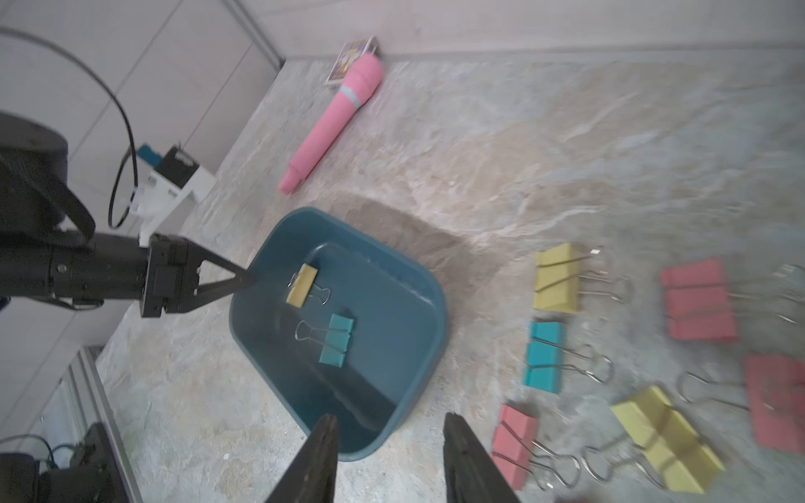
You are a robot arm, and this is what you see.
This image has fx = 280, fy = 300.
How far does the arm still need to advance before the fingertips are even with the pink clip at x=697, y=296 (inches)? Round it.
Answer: 4in
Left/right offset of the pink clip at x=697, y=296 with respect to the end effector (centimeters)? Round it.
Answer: right: 21cm
